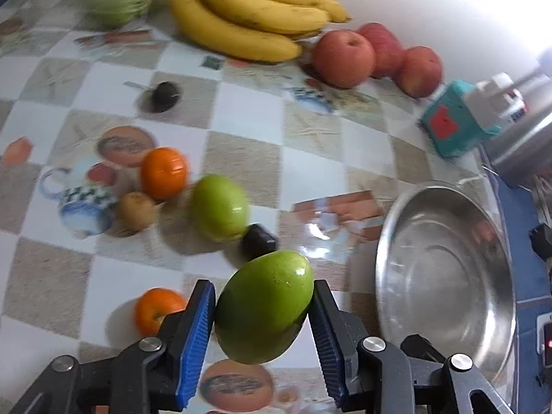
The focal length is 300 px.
Operator: the green mango near x=264, y=307, width
Tell me briefly.
Robot: Around 3.2 cm across.
Operator: depth check: the steel basin near x=446, y=275 vs the kiwi near x=137, y=210, which is farther
Answer in a sentence.
Robot: The steel basin is further away.
Operator: which one is more distant the green mango near x=264, y=307 or the teal box near x=451, y=126
Answer in a sentence.
Robot: The teal box is further.
